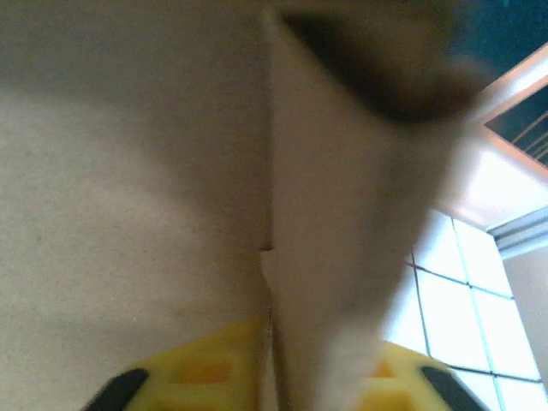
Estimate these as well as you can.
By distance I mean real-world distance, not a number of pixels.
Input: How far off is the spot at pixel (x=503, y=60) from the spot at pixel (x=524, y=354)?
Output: 34.5 cm
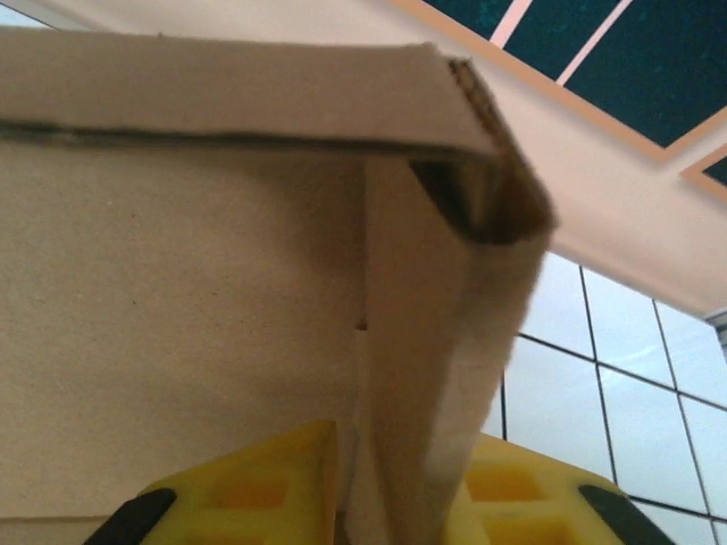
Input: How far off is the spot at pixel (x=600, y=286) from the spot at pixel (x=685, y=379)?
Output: 11.6 cm
